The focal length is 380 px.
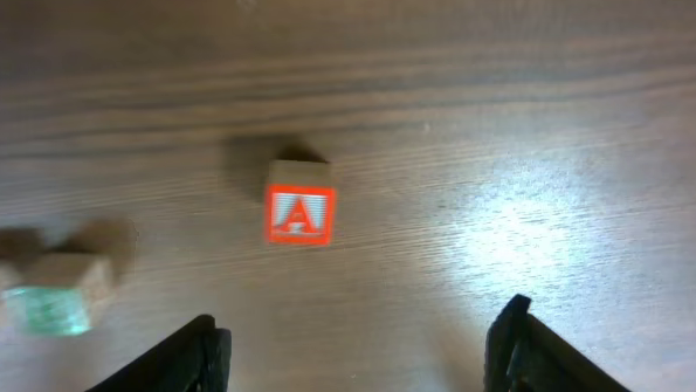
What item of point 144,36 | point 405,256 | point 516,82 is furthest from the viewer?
point 405,256

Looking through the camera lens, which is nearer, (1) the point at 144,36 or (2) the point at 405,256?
(1) the point at 144,36

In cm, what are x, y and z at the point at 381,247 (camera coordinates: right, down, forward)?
(2.0, 3.0, 22.4)

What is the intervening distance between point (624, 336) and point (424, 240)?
184 millimetres

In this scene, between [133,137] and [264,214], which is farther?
[264,214]

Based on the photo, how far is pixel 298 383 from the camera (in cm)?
26.9

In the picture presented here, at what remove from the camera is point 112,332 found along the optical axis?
0.765 ft

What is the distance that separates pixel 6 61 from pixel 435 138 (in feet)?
0.656

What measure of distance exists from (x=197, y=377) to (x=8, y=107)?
176mm

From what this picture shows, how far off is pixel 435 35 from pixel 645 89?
0.381 feet

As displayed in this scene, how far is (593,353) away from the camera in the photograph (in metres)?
0.285

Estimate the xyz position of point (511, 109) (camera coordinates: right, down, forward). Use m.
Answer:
(0.083, -0.044, 0.194)

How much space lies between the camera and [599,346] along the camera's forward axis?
0.926ft

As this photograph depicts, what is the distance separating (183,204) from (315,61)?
101mm

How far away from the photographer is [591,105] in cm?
19.8

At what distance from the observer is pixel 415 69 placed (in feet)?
0.593

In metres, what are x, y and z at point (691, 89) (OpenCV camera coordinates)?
(0.178, -0.055, 0.199)

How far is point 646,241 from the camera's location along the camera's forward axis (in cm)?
24.1

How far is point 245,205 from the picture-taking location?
0.203 m

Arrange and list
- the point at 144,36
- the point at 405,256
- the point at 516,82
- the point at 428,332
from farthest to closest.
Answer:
1. the point at 428,332
2. the point at 405,256
3. the point at 516,82
4. the point at 144,36

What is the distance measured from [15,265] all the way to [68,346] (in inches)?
2.57

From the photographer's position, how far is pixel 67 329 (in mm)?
191

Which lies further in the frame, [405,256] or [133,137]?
[405,256]
